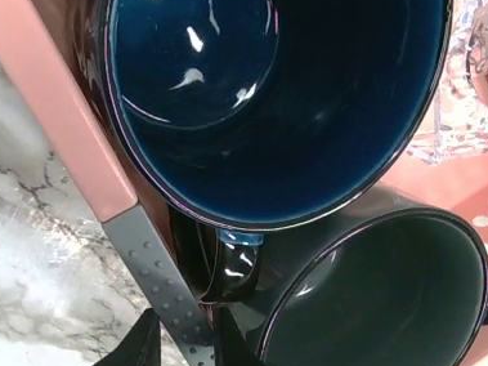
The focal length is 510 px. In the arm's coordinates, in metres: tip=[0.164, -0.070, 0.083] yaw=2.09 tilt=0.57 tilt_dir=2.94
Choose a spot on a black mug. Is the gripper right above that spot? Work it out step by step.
Black mug: pixel (368, 306)
Where the gripper would land: (188, 318)
Offset right in the image ≈ 0.091 m
Offset up in the image ≈ -0.032 m, ignoring height (the point only appears above the landing spot because of the viewpoint)
Image right, in the arm's axes = (cos(yaw), sin(yaw)) = (cos(2.09), sin(2.09)) = (-0.496, 0.868)
Image up, in the arm's axes = (-sin(yaw), cos(yaw)) = (-0.868, -0.496)
Move = offset right × image right + offset up × image up = 0.091 × (-0.496, 0.868) + (-0.032) × (-0.868, -0.496) = (-0.017, 0.095) m
Goal = tip + move = (0.164, -0.070) + (-0.017, 0.095) = (0.147, 0.025) m
Length of the move = √((-0.017)² + 0.095²) = 0.097 m
Lined up (within 0.02 m)? 0.097 ≥ 0.02, so no
